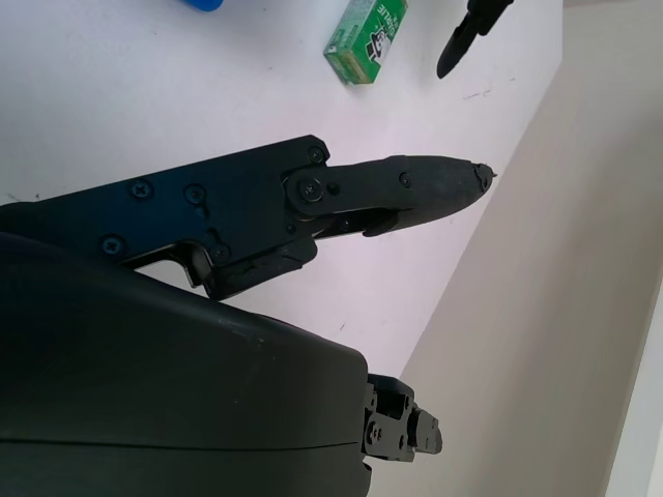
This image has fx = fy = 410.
camera-nearest of the pale wall at (580,260) and point (0,159)	point (0,159)
nearest pick (point (618,408), point (330,105))	point (330,105)
estimated 3D distance, point (0,159) to the pale wall at (580,260) (inches)	26.0
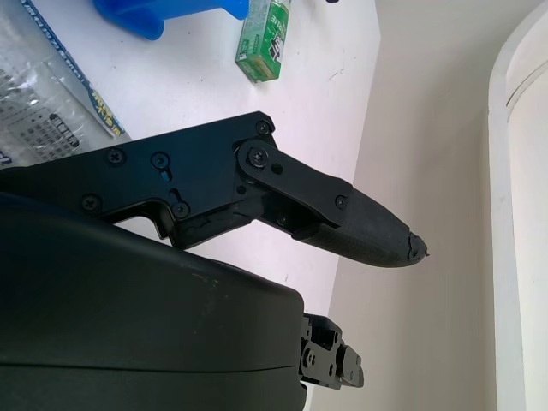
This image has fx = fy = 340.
camera-nearest of point (497,151) and the silver packet at (44,120)	silver packet at (44,120)
nearest pick (point (247,234), point (50,23))	point (50,23)
estimated 3D distance, point (247,234) to the silver packet at (44,120) (inches)	7.6
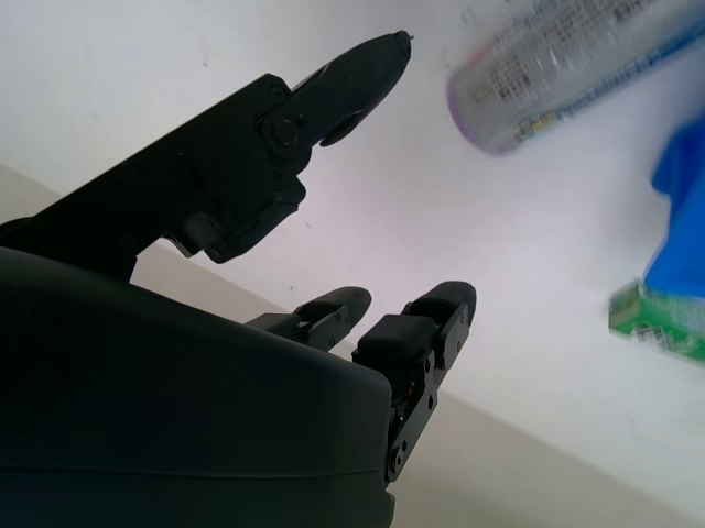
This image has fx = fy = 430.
camera-nearest of point (651,367) and the can at (561,65)	can at (561,65)
nearest pick (point (478,213), point (387,226))	point (478,213)
estimated 3D distance, the can at (561,65) to point (407,238) (inches)	7.4
